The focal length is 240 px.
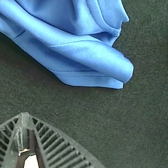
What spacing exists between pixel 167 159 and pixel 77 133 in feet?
0.405

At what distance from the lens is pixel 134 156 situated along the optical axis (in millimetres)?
320

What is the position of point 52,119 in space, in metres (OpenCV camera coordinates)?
(-0.038, 0.043, 0.285)

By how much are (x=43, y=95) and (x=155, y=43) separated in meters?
0.142

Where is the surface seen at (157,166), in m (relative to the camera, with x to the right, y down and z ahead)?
(0.095, 0.108, 0.327)

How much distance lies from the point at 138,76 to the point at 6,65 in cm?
15.5

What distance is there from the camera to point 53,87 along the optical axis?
0.276m

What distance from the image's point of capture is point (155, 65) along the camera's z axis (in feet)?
0.965

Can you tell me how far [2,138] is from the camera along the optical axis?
0.101m

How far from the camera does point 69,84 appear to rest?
0.264 meters

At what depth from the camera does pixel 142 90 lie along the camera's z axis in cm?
29.9

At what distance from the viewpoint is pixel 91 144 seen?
0.307 meters

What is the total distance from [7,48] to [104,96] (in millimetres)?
128

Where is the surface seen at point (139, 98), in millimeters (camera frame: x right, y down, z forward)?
(67, 17, 301)

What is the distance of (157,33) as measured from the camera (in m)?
0.285

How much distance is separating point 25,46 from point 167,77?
0.172m

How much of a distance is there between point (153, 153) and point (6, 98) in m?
0.201

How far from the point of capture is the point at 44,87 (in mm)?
272
